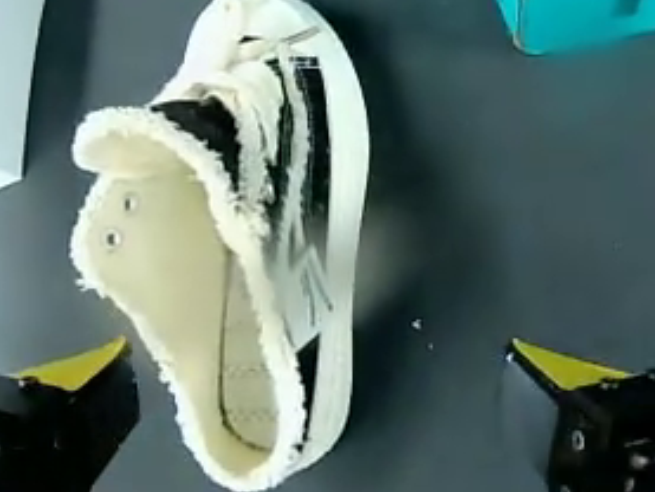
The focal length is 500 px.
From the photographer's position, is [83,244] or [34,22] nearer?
[83,244]

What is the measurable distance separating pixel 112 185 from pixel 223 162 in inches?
2.63

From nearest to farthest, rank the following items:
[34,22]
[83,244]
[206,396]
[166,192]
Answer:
[83,244] < [166,192] < [206,396] < [34,22]

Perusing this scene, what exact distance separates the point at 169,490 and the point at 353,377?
5.76 inches

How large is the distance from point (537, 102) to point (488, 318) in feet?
0.37

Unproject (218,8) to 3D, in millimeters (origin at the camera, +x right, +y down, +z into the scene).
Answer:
(-51, -109, 208)

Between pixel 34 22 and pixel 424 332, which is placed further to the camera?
pixel 34 22

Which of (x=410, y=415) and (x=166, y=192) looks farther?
(x=410, y=415)

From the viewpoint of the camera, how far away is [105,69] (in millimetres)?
343

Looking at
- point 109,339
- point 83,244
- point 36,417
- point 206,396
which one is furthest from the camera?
point 109,339

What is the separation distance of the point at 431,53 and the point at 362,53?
4.0 centimetres

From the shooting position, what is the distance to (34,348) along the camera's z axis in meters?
0.33

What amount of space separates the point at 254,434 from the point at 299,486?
44 millimetres

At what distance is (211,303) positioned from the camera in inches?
9.34

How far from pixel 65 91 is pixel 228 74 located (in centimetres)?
24.1

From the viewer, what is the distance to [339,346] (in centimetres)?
22.3

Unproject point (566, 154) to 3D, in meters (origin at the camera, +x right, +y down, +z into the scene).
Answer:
(0.119, -0.042, 0.225)

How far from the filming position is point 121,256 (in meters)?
0.20

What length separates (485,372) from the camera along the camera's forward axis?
22.7 cm

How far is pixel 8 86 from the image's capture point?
351 millimetres

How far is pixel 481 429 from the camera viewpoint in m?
0.22

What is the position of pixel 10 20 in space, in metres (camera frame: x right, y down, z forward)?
(-0.291, -0.195, 0.352)

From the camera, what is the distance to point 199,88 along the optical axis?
19.6 cm
